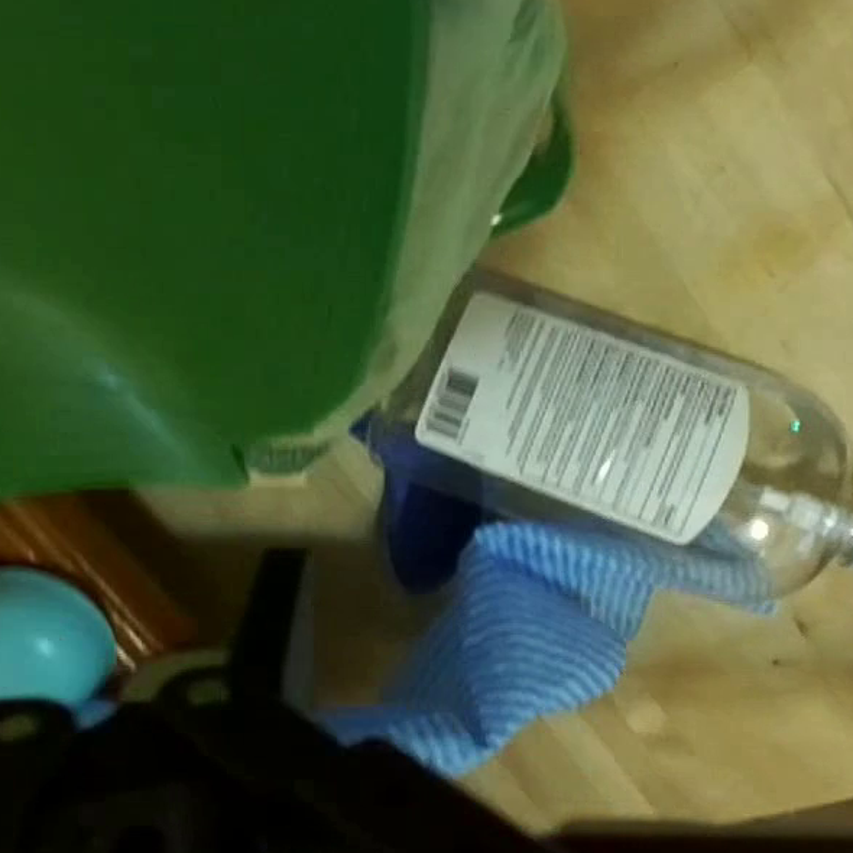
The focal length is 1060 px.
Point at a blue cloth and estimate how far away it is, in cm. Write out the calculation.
Location: (521, 652)
Endpoints: (478, 528), (574, 707)
Apparent span = sqrt((574 - 478)^2 + (707 - 528)^2) = 203 px
Actual span: about 9.3 cm
Distance from the camera = focal length * actual span / apparent span = 1060 * 9.3 / 203 = 48.6 cm
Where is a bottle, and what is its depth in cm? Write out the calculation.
Location: (579, 421)
Endpoints: (634, 539), (702, 347)
Apparent span = sqrt((702 - 634)^2 + (539 - 347)^2) = 204 px
Actual span: about 9.0 cm
Distance from the camera = focal length * actual span / apparent span = 1060 * 9.0 / 204 = 46.8 cm
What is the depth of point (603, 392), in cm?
44.2
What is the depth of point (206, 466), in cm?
29.2
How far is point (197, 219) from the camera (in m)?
0.252
